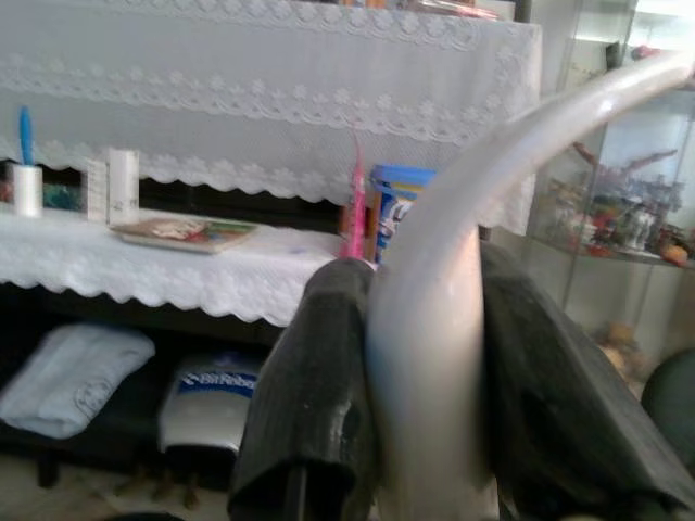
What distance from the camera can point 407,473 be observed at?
6.4 cm

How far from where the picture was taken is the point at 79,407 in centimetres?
76.0

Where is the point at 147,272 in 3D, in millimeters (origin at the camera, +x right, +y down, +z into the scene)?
(-357, 31, 777)

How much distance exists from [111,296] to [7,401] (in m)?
0.242

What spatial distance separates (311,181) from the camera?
1.004 meters

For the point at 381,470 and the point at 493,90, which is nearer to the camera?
the point at 381,470

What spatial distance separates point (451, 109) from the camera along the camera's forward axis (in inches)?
37.26

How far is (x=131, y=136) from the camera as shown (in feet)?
3.351

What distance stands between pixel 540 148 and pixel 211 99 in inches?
40.95

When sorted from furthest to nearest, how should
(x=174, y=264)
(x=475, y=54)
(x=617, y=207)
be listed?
(x=617, y=207) → (x=475, y=54) → (x=174, y=264)

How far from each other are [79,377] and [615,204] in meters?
1.338

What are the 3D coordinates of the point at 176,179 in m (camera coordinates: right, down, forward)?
(-0.404, -0.181, 1.033)

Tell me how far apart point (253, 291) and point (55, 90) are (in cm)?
73.5

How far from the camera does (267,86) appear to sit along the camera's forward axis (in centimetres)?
96.7

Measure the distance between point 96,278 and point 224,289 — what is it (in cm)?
23.9

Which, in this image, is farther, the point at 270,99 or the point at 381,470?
the point at 270,99

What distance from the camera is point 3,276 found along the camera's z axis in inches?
31.47

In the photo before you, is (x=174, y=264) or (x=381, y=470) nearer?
(x=381, y=470)

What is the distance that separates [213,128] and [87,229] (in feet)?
1.146

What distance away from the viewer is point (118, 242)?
2.578 feet

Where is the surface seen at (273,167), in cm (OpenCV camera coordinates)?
(-16.9, -20.3, 100.5)

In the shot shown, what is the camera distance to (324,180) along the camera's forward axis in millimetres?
1000

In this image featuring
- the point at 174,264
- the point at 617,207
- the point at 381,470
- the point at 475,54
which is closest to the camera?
the point at 381,470
